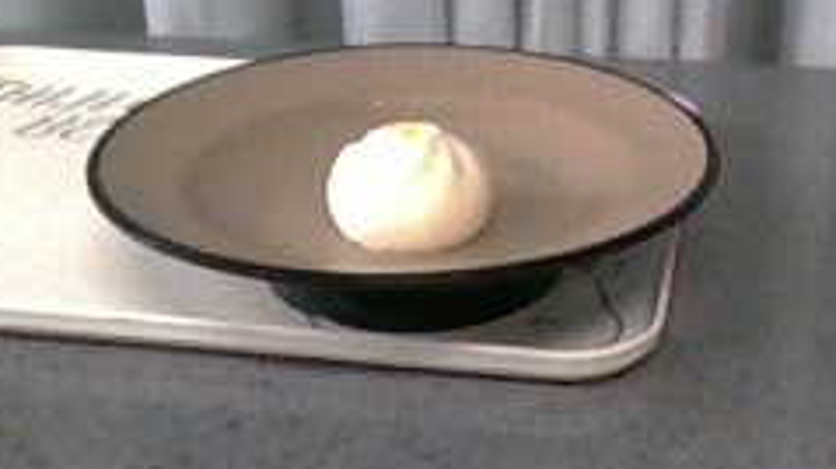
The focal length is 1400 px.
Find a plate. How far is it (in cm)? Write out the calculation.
Pixel: (208, 173)
Opposite edges: (92, 187), (711, 187)
Span in pixels = 711 - 92 = 619 px
Real span ≈ 21.1 cm
Depth = focal length × real span / span in pixels = 1400 × 21.1 / 619 = 47.7 cm
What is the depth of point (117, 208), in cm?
45.9
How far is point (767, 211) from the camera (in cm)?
58.9
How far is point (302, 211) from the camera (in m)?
0.517
